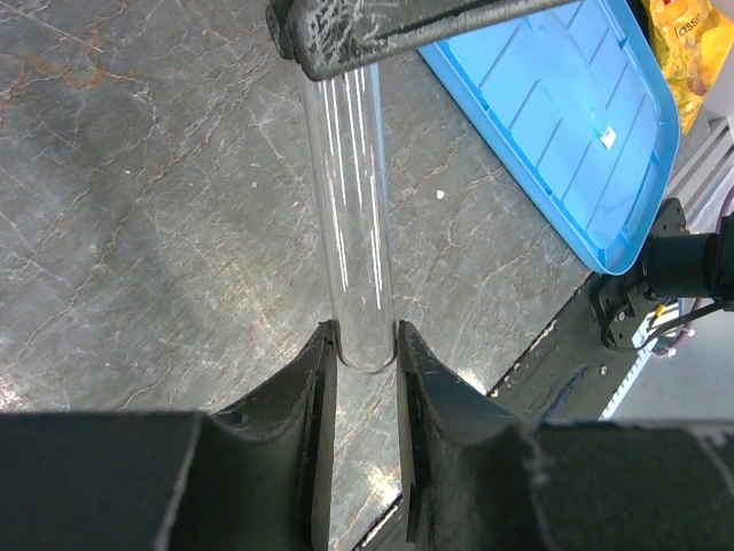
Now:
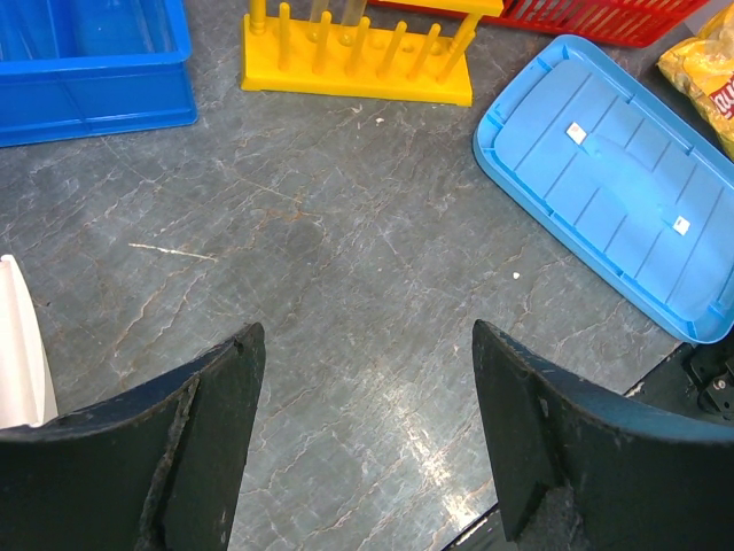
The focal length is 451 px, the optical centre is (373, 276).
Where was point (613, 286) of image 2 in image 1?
[539, 208]
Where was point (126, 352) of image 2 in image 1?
out of view
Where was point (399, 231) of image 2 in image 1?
[284, 120]
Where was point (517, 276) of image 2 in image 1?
[442, 195]
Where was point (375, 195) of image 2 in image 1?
[244, 54]
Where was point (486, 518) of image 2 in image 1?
[396, 506]
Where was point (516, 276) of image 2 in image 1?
[440, 195]
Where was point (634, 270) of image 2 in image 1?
[563, 189]
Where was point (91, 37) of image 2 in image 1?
out of view
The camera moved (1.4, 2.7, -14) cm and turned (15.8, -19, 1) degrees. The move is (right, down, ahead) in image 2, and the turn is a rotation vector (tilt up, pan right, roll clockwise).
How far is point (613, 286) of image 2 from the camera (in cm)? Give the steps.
Match in image 1: (539, 208)
Lens distortion: small
Without the rotation = (539, 208) rotated by (-15.8, 19, -1) degrees = (740, 328)
Parallax in x = 740 - 613 = 127 px
Pixels from centre = 740 - 373 = 367 px
Depth = (focal length × move right - pixels from centre × move ahead) / parallax = (451 × 1.4 - 367 × (-14)) / 127 = (631.4 - (-5138)) / 127 = 5769.4 / 127 = 45.4 cm
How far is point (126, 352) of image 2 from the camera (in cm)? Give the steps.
Match in image 1: out of view, so can't triangulate
Depth by eye ≈ 33.5 cm
